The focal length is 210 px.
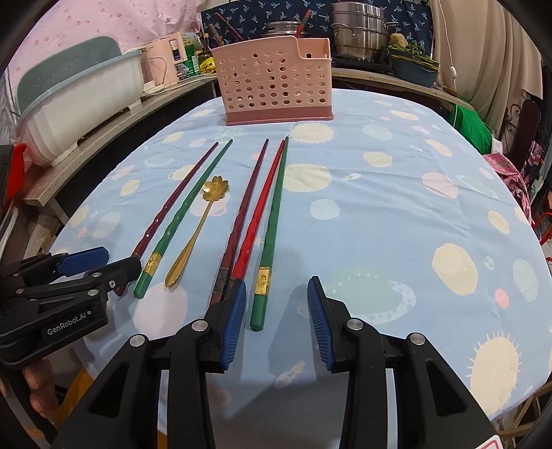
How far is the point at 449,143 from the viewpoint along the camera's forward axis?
24.7cm

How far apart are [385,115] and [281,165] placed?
0.263 m

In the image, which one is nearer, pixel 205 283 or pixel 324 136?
pixel 205 283

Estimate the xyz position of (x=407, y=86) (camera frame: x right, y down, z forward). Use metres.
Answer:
(0.484, -0.541, 0.544)

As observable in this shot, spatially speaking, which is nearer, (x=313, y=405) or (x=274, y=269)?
(x=313, y=405)

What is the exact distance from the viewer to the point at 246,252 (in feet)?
0.483

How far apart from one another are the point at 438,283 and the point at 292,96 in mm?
310

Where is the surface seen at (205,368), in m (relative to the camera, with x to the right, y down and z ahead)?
(-0.026, 0.049, 0.062)

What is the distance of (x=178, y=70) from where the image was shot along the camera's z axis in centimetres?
69.9

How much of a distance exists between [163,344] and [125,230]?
0.167 meters

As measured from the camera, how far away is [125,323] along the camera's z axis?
11.7 centimetres

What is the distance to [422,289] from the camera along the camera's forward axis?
114mm

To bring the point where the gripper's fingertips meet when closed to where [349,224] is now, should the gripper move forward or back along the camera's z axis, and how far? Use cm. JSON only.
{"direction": "forward", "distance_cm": 2.9}

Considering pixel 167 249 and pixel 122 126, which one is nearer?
pixel 167 249

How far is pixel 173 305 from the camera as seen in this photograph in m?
0.126

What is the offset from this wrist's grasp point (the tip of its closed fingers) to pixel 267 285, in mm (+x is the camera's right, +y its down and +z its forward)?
(-7, -3, 1)

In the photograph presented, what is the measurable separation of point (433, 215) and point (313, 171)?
126 millimetres

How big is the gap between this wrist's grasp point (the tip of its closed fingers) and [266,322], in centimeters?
2.2

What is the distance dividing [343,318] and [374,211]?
0.363 ft

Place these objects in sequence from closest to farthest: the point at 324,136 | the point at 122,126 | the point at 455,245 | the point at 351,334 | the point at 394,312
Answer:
the point at 351,334 → the point at 394,312 → the point at 455,245 → the point at 324,136 → the point at 122,126

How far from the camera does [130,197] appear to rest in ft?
0.731

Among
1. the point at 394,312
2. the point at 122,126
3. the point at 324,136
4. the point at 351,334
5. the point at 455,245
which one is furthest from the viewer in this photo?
the point at 122,126

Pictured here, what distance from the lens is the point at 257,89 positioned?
27.9cm

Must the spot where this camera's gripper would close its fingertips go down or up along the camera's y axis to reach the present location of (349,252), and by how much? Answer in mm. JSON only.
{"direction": "up", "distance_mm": 22}

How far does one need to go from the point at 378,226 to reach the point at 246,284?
107mm

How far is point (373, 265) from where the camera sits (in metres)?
0.132

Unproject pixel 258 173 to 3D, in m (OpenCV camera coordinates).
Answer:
(-0.019, -0.060, 0.215)
